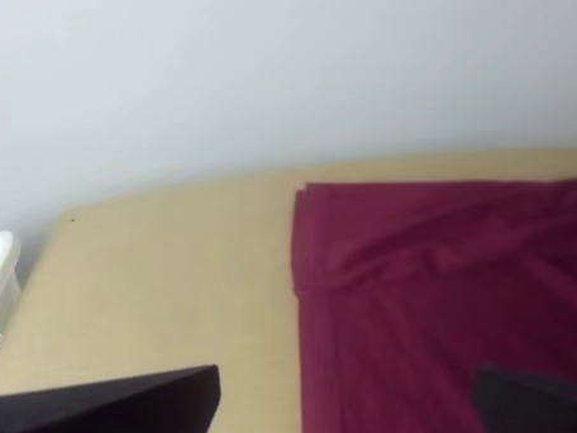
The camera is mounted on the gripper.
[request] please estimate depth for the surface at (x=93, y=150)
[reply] 560mm or so.
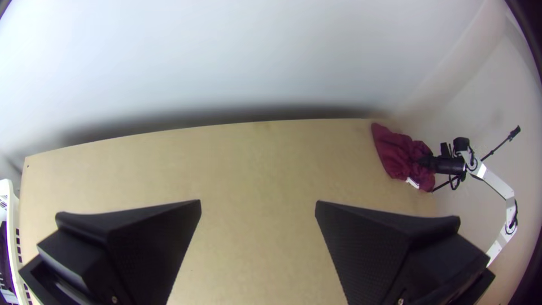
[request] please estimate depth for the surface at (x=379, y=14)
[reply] 321mm or so.
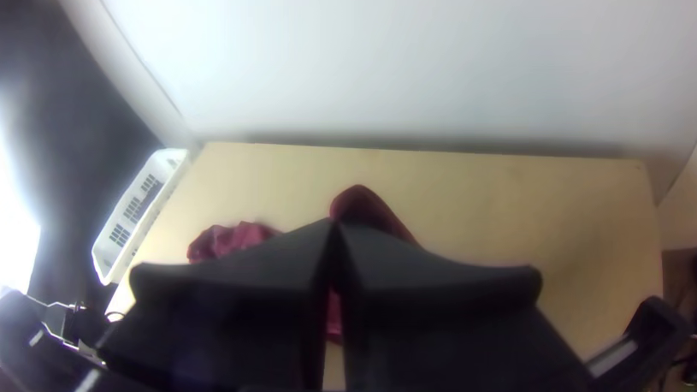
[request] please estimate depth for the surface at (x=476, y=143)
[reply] 666mm or so.
